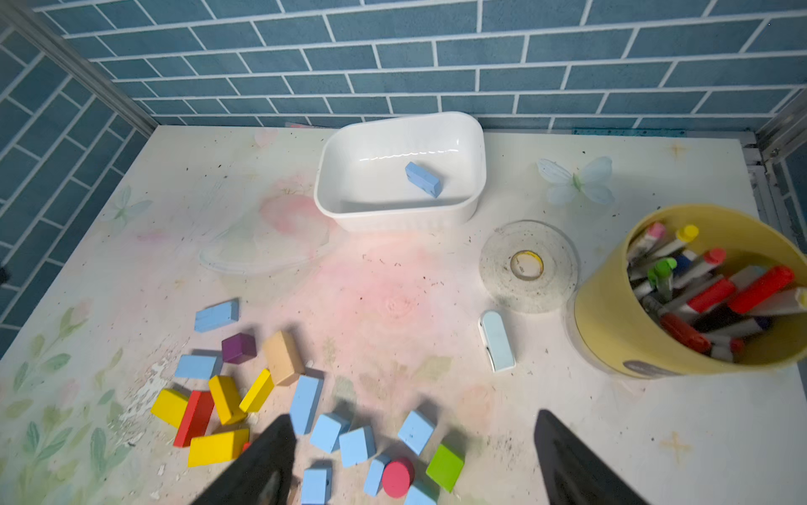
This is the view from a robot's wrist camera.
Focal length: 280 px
wrist cam: the red round pc above or below the jaws' center line, how far
(in inches) Format: JSON Use signs: + is up. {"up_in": -9.2}
Give the horizontal offset in the image from the fingertips to the red round pc. (in inches) Format: JSON Use signs: + is right. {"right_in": -0.5}
how much further does the gripper need to advance to be level with the pale oblong gadget
(in inches) Format: JSON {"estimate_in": 7.4}
Okay so which is closer to the fingers, the green cube or the single blue block? Format: JSON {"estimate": "green cube"}
Determine the left-right offset of the white tub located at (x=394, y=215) from the fingertips. (in inches) Format: JSON Positive means right. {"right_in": -0.9}
Whether the pale oblong gadget is to the gripper's right. Format: JSON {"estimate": true}
How far forward must the end effector still travel before its fingertips draw level with the white tub in inches? Format: JSON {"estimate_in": 12.4}
